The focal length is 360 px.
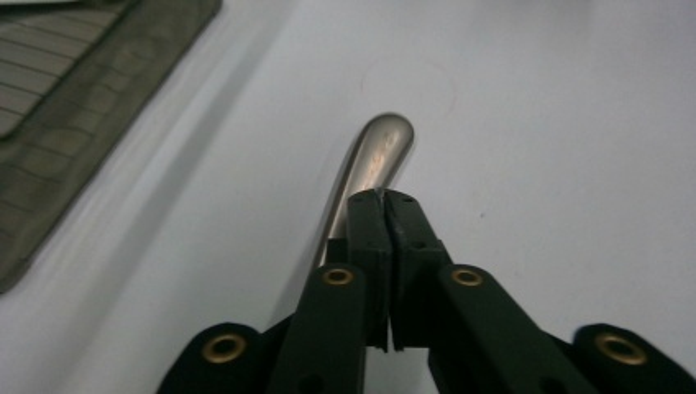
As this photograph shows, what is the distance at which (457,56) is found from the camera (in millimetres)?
158

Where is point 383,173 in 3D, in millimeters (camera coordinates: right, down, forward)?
(11, -8, 117)

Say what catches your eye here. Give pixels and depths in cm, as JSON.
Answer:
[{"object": "shiny metal handle", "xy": [371, 161], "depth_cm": 12.2}]

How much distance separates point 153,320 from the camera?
0.345 feet

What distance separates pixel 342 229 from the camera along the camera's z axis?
0.11m

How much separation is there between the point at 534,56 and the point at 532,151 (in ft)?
0.17

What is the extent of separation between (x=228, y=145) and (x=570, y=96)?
14.1 centimetres

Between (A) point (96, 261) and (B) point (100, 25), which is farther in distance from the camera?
(B) point (100, 25)

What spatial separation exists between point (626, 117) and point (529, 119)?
41 mm

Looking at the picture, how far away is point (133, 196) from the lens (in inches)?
4.84

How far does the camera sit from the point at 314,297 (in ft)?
0.20

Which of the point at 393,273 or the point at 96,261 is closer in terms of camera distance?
the point at 393,273

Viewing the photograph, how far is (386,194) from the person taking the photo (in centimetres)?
9.9

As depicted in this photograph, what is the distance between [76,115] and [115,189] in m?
0.03

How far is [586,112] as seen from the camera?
0.478ft

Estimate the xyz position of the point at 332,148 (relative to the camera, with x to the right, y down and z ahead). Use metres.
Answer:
(-0.006, -0.018, 0.134)

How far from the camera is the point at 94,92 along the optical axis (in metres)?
0.11
